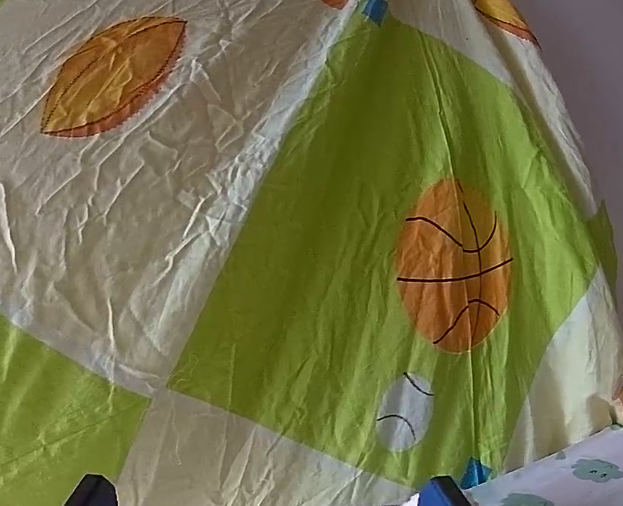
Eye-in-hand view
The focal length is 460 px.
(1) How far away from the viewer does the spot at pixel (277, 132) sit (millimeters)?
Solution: 403 mm.
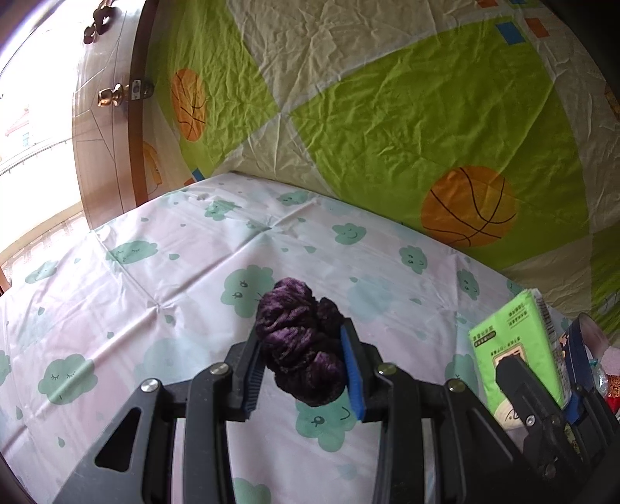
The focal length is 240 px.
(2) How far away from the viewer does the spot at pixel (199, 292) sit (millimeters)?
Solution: 195 mm.
